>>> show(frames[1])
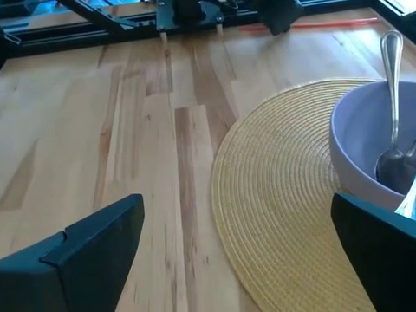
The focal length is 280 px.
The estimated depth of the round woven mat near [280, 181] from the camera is 11.9 in.
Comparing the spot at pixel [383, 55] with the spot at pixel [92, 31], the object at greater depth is the spot at pixel [92, 31].
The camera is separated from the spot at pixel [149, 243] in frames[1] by 10.8 in.
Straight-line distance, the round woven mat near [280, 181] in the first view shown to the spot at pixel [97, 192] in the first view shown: 8.1 in.
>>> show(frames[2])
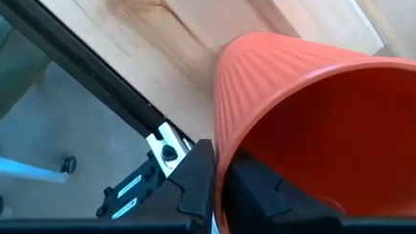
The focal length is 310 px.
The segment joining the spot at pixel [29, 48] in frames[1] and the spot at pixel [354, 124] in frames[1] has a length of 22.4 in.
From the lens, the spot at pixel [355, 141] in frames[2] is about 5.0 in away.
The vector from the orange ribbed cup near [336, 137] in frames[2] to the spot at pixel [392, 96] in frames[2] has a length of 1.2 in.
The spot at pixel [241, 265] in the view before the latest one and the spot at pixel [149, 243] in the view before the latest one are 3.6 in apart.
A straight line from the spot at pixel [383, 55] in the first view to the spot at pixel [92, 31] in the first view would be 19.9 in long.
